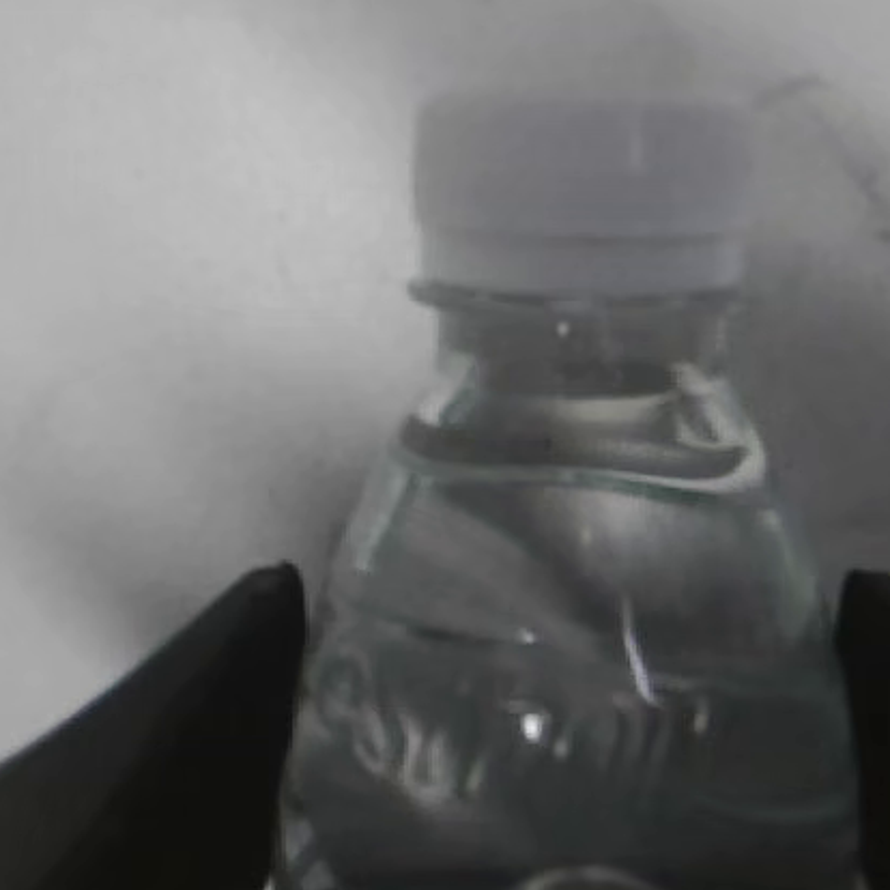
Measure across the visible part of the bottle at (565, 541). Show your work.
Real size ~ 8.4 cm
Opposite edges: (565, 99), (565, 867)
Size in pixels = 867 - 99 = 768 px
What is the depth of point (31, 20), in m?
0.131
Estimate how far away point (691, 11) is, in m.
0.130
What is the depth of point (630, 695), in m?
0.099
